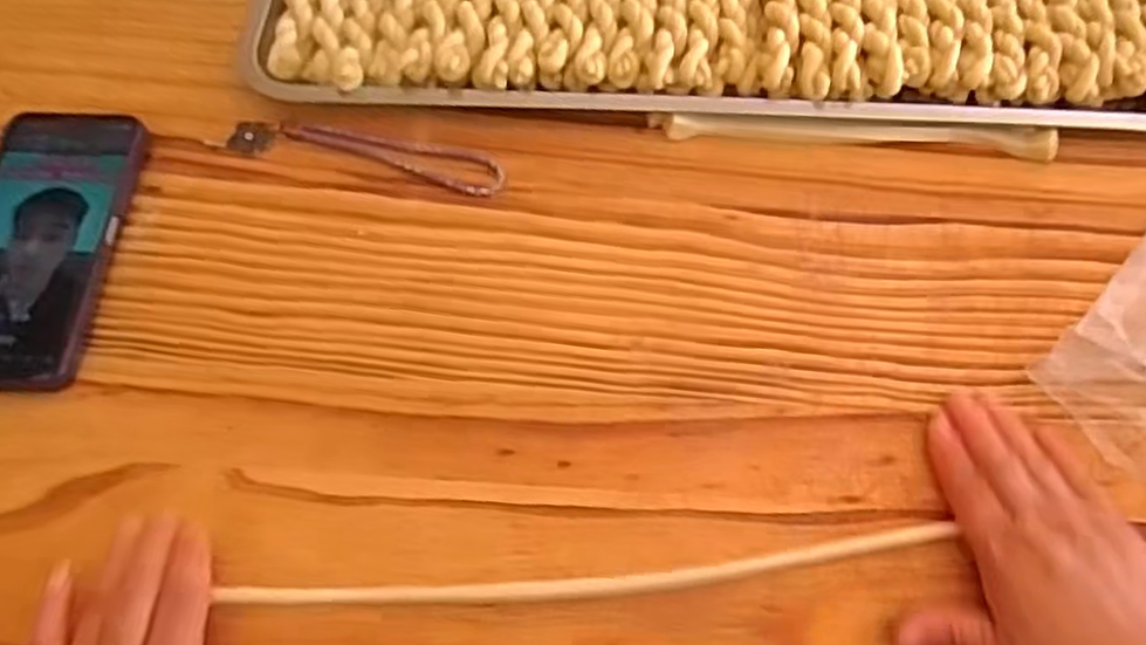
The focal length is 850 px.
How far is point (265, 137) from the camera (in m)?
0.477
